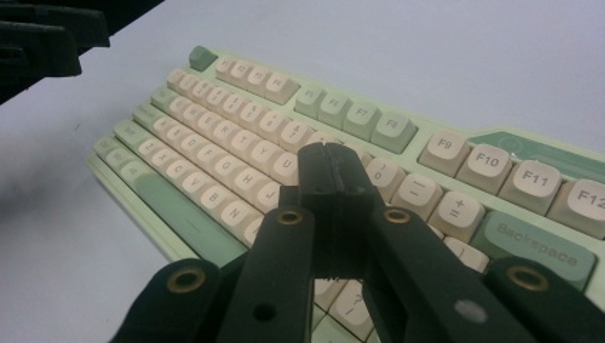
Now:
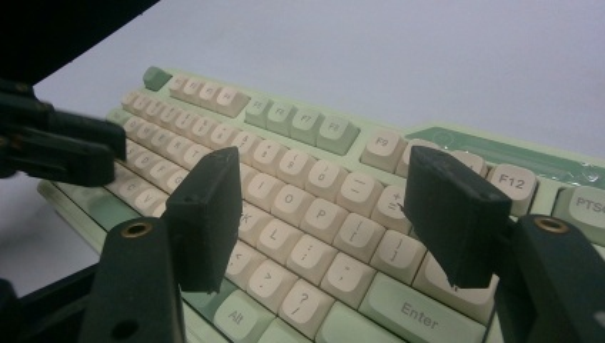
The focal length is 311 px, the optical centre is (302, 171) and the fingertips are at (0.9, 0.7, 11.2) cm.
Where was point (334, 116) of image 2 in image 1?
[392, 112]
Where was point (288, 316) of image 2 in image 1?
[341, 315]
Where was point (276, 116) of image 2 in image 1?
[329, 107]
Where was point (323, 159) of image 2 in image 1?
[378, 157]
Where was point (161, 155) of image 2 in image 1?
[208, 138]
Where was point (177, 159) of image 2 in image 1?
[224, 144]
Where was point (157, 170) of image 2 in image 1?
[204, 154]
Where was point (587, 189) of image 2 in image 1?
out of view
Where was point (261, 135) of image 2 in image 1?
[312, 125]
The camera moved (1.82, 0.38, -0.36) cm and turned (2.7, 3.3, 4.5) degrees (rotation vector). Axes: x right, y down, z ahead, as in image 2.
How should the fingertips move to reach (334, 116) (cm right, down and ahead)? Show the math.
Match in image 1: (392, 112)
Lens distortion: small
Without the rotation = (392, 112) rotated by (-2.7, -3.3, -4.5) degrees = (368, 122)
Disparity in x = 368 - 334 = 34 px
Pixels from centre = 368 - 302 = 66 px
Depth = (focal length · move right - pixels from centre · move ahead) / disparity = (311 · 1.82 - 66 · (-0.36)) / 34 = (566.02 - (-23.76)) / 34 = 589.78 / 34 = 17.3 cm
Right of the camera = (x - centre x) · depth / focal length = (334 - 302) · 17.3 / 311 = 1.8 cm
Down from the camera = (y - centre y) · depth / focal length = (116 - 171) · 17.3 / 311 = -3.1 cm
From the fingertips = (right, down, depth) - fingertips = (1.8, -3.1, 17.3) - (0.9, 0.7, 11.2) = (0.9, -3.8, 6.1) cm
Would the fingertips close on that exact spot? no
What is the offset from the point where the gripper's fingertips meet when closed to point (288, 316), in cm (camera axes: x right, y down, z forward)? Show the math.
Match in image 1: (341, 315)
Lens distortion: small
Without the rotation = (341, 315) rotated by (-2.7, -3.3, -4.5) degrees = (336, 329)
Disparity in x = 336 - 288 = 48 px
Pixels from centre = 336 - 302 = 34 px
Depth = (focal length · move right - pixels from centre · move ahead) / disparity = (311 · 1.82 - 34 · (-0.36)) / 48 = (566.02 - (-12.24)) / 48 = 578.26 / 48 = 12.0 cm
Right of the camera = (x - centre x) · depth / focal length = (288 - 302) · 12.0 / 311 = -0.5 cm
Down from the camera = (y - centre y) · depth / focal length = (316 - 171) · 12.0 / 311 = 5.6 cm
From the fingertips = (right, down, depth) - fingertips = (-0.5, 5.6, 12.0) - (0.9, 0.7, 11.2) = (-1.4, 4.9, 0.8) cm
Would the fingertips close on that exact spot? no
